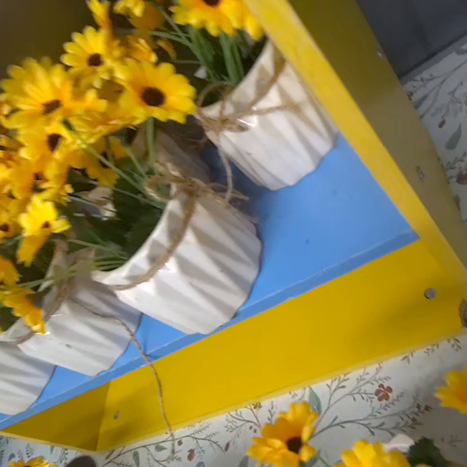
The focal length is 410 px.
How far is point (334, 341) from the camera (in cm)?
39.5
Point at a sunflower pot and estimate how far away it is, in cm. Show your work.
Pixel: (279, 138)
Edge pixels: (237, 86), (316, 166)
Size in the image = √((316 − 237)² + (166 − 86)²) = 112 px
Real size ≈ 7.8 cm
Depth = focal length × real size / size in the image = 410 × 7.8 / 112 = 28.6 cm
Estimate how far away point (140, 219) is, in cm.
26.6
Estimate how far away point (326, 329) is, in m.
0.408
